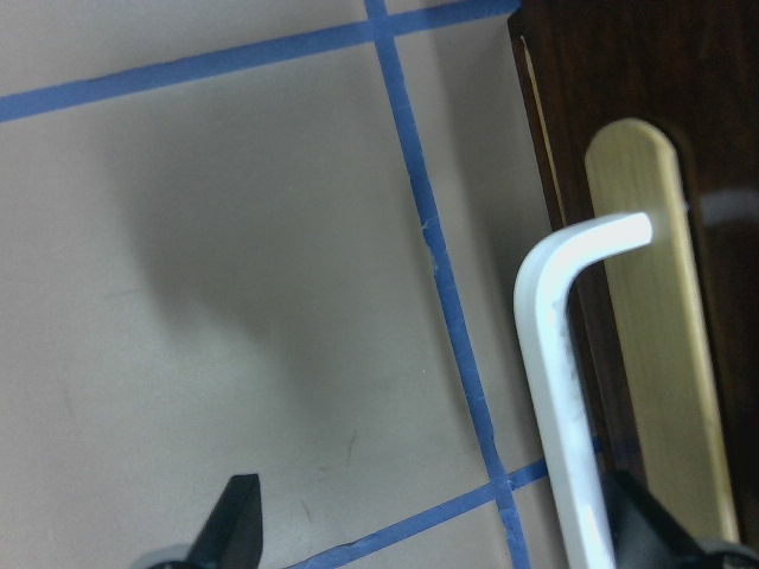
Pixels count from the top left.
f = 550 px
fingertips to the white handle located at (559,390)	48 millimetres to the right / 18 millimetres up / 32 millimetres forward.
